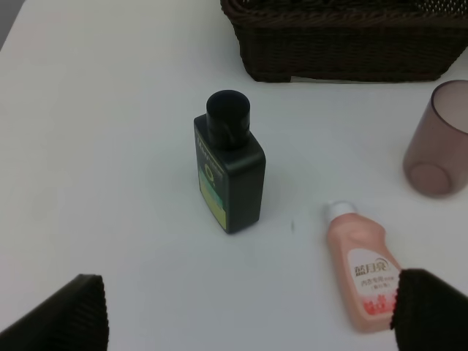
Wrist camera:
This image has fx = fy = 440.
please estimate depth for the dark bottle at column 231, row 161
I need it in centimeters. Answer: roughly 34.1 cm
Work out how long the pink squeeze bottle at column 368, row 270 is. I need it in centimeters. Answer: roughly 11.2 cm
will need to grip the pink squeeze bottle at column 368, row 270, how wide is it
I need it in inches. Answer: roughly 1.9 in
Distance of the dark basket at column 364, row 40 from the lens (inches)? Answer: roughly 19.0 in
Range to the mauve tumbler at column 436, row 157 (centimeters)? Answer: roughly 40.3 cm
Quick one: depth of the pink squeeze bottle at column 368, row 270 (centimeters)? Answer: roughly 36.9 cm
